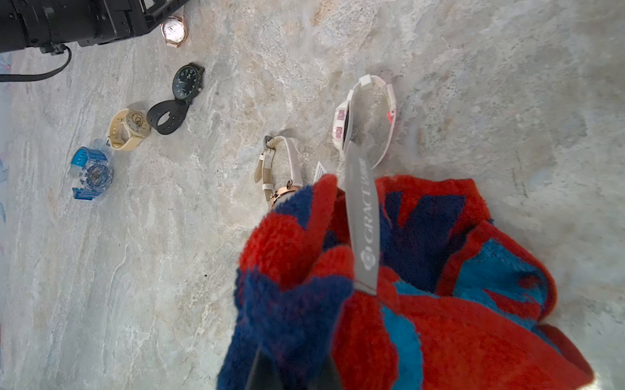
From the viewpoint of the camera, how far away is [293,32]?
0.937 feet

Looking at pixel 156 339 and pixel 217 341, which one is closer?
pixel 217 341

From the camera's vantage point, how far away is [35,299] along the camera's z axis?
1.751 ft

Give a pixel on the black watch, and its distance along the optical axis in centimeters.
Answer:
[187,81], 34.3 centimeters

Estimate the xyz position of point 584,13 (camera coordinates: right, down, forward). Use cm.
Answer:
(17.0, -10.6, 18.6)

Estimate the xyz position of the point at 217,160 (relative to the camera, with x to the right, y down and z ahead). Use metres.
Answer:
(-0.105, -0.037, 0.332)

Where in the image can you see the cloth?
(453,340)

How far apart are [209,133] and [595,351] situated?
351 millimetres

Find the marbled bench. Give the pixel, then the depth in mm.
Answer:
[500,34], 207 mm

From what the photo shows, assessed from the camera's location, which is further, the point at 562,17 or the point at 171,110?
the point at 171,110

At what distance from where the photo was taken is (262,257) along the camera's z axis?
8.4 cm

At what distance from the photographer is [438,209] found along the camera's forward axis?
21.1cm

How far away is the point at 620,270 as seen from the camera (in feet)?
0.606

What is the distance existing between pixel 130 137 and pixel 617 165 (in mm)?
447

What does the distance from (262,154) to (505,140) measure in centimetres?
19.7

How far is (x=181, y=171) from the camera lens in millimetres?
359

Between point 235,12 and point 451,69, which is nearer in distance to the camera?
point 451,69

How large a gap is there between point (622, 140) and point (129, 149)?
1.552 ft

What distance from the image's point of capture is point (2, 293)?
2.142ft

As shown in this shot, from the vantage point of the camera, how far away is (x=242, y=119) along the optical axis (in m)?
0.316
